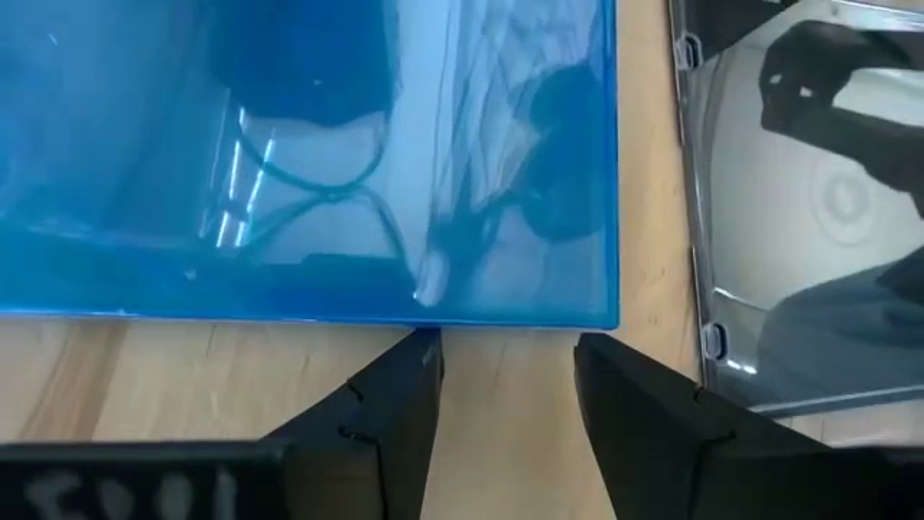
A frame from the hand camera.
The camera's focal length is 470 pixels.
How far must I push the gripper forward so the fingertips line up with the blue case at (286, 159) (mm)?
46 mm
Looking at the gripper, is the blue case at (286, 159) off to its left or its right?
left
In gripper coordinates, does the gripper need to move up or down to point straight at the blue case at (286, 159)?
up
